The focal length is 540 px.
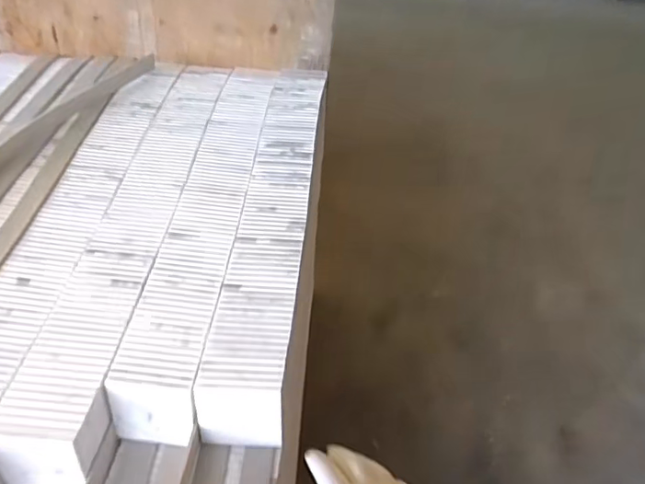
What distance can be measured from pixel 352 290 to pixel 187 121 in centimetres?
116.6

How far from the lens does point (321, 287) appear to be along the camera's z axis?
2.10m

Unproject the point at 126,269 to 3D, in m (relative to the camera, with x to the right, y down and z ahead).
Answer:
(-0.277, 0.038, 0.763)

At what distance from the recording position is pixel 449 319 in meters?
1.86

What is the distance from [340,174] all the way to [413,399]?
3.689 ft

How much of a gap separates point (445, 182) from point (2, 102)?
60.27 inches

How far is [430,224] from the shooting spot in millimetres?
2048

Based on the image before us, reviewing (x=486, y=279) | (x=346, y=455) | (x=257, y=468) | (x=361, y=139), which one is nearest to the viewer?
(x=346, y=455)

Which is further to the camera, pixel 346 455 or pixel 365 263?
pixel 365 263

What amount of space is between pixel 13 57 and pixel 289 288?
3.029 feet

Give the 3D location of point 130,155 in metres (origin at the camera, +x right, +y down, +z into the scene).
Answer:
(-0.342, -0.155, 0.962)

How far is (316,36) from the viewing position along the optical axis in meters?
1.18

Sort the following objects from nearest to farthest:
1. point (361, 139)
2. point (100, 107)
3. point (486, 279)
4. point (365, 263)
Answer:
point (100, 107) → point (486, 279) → point (365, 263) → point (361, 139)

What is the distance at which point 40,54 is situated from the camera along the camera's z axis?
1.23 metres

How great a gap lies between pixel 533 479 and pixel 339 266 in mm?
976

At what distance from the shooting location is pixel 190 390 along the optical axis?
2.077ft

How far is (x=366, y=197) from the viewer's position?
7.392 ft

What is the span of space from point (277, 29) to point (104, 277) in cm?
70.6

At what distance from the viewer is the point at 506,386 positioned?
5.497ft

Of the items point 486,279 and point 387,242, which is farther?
point 387,242

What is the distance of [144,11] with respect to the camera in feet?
3.82

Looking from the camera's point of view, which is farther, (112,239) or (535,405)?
(535,405)

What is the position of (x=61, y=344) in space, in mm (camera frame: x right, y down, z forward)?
(-328, 129, 678)
